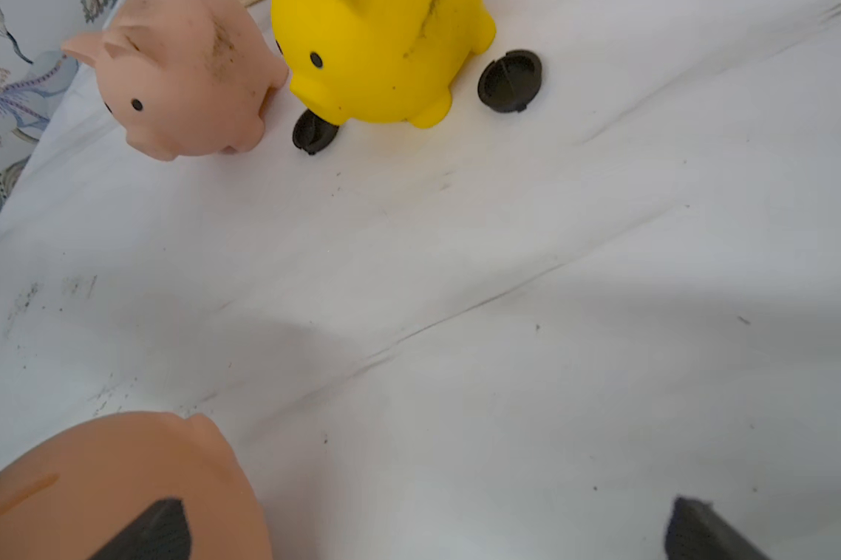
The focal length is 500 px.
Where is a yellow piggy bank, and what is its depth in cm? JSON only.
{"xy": [382, 21], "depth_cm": 21.9}
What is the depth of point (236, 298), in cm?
31.1
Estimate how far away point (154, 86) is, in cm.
29.9
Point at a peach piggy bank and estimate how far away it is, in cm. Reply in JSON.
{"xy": [190, 71], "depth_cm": 30.6}
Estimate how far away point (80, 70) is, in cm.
63.0
